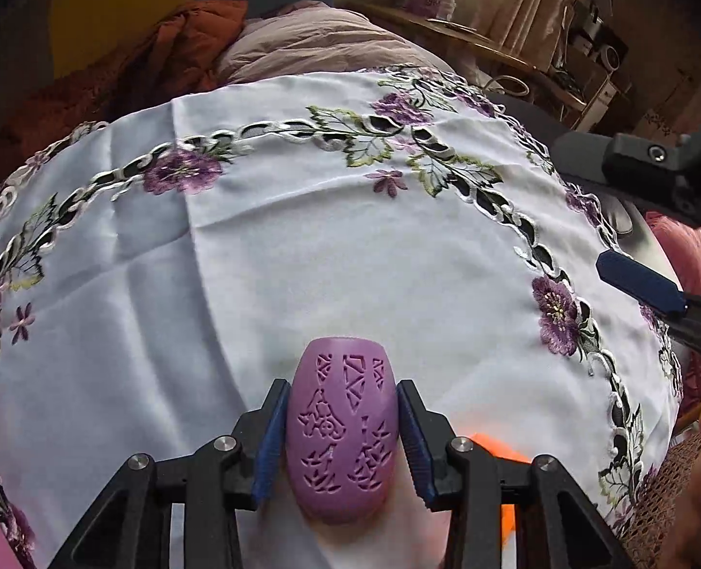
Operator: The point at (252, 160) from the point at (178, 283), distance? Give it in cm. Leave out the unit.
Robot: 10.3
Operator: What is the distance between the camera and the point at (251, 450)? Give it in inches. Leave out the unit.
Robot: 2.7
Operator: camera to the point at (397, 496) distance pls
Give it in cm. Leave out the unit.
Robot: 10.2
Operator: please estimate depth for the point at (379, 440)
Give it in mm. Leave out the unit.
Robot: 92
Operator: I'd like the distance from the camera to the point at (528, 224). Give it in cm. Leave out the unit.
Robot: 21.1
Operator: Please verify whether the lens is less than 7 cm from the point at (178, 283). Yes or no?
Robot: No
